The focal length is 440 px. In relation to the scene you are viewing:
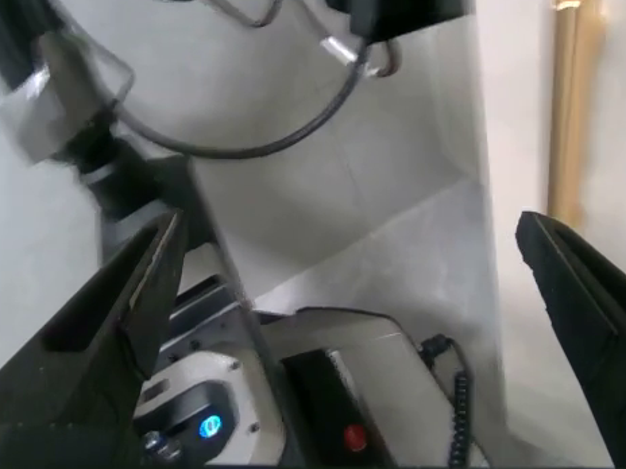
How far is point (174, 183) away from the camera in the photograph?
0.567 metres

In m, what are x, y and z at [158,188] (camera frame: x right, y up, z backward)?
(-0.194, 0.059, -0.560)

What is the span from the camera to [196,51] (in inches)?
27.23

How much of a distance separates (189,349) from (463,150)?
78.7cm

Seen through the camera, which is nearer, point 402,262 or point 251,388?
point 251,388

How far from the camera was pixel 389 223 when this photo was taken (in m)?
1.062

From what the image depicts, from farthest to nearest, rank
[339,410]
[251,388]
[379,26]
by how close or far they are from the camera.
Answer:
[339,410] > [251,388] > [379,26]

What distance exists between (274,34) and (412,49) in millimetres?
259

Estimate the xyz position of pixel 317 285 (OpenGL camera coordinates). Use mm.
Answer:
(11, -123, -1081)

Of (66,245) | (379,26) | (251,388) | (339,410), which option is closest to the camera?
(379,26)

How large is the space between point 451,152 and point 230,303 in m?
0.722

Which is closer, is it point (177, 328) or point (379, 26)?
point (379, 26)

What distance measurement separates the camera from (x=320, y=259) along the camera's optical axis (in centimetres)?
110.0

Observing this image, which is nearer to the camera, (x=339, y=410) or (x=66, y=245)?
(x=339, y=410)

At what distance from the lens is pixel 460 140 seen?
0.970 meters

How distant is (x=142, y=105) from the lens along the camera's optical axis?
71.7cm

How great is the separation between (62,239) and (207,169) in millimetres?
276

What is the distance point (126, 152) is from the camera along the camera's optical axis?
531mm

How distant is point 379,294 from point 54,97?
731 mm

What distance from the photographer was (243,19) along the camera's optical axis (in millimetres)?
683

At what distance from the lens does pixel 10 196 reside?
69.5cm

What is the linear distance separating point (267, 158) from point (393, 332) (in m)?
0.426

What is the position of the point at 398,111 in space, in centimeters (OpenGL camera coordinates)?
(17.1, 24.8, -88.1)
